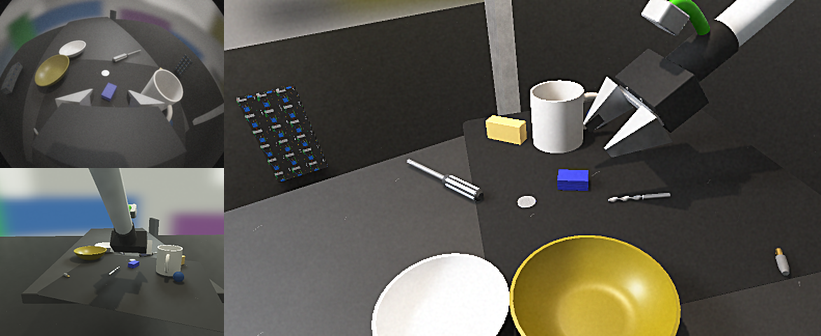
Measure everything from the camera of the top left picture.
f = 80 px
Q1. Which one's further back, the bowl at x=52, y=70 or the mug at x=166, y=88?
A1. The farther one is the bowl.

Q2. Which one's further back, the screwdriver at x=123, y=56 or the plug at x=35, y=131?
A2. The farther one is the screwdriver.

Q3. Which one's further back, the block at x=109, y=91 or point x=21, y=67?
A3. The farther one is point x=21, y=67.

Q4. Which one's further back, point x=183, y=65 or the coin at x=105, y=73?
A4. The farther one is point x=183, y=65.

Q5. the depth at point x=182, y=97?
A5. Close to 37.5 inches.

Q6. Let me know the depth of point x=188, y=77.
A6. Maybe 48.5 inches.

